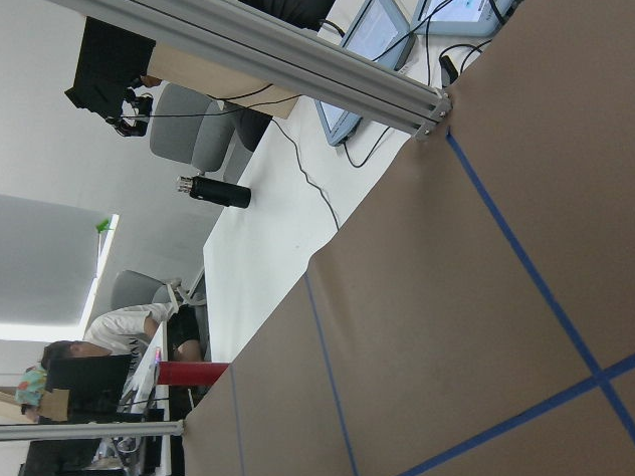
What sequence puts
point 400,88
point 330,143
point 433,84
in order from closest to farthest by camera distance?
1. point 400,88
2. point 433,84
3. point 330,143

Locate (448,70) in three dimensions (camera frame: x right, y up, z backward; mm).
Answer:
(206, 263, -729)

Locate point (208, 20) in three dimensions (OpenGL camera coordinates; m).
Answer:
(-0.109, 0.219, -0.466)

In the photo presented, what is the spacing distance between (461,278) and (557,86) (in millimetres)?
237

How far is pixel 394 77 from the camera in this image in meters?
0.57

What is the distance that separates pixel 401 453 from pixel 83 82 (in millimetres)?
1096

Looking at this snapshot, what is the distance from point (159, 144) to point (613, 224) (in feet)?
8.22

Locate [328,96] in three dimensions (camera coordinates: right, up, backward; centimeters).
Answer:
(1.3, 17.2, -56.6)

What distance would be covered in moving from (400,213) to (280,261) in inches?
23.51

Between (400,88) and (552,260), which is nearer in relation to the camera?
(552,260)

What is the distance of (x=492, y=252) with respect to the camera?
0.53 metres

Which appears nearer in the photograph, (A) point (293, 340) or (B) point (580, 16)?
(B) point (580, 16)

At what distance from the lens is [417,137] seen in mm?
646

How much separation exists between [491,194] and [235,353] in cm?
104.3

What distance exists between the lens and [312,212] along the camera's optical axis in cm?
112.8

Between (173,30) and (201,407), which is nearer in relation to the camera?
(173,30)

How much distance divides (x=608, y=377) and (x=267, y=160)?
115.1cm

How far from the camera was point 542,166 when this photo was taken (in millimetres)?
496

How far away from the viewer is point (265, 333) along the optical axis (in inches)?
39.78

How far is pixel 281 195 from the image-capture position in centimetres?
129.5

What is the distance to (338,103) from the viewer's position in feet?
1.89

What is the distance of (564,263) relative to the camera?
18.05 inches

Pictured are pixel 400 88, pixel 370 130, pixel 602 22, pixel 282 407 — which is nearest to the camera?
pixel 602 22
